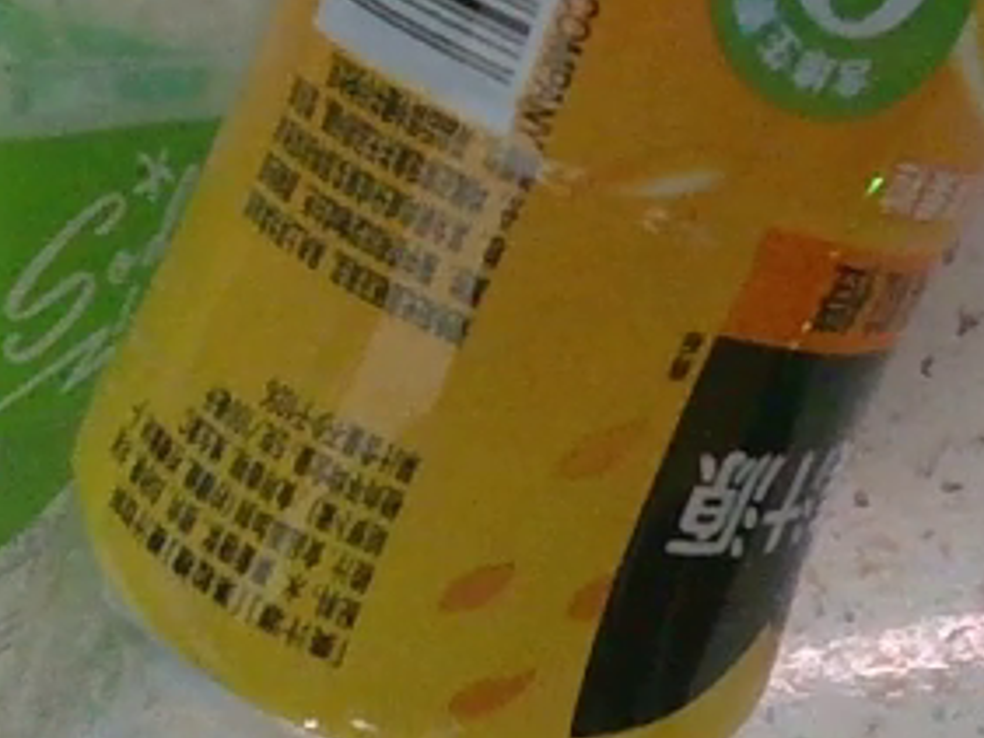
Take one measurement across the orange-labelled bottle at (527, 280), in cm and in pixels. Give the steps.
Physical size ≈ 4.8 cm
Edge pixels: (233, 127), (841, 445)
Size in the image = sqrt((841 - 233)^2 + (445 - 127)^2) = 686 px
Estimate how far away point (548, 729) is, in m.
0.096
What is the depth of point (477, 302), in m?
0.086
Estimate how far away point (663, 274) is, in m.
0.086
